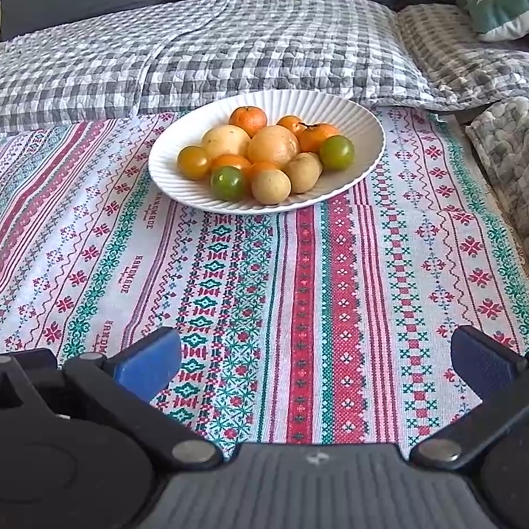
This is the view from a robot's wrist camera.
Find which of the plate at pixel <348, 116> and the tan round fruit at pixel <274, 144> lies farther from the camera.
the plate
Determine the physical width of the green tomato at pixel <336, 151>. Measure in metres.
~0.029 m
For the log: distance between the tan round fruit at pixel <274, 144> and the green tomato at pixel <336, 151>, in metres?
~0.053 m
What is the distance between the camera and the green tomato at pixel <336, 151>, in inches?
~13.2 in
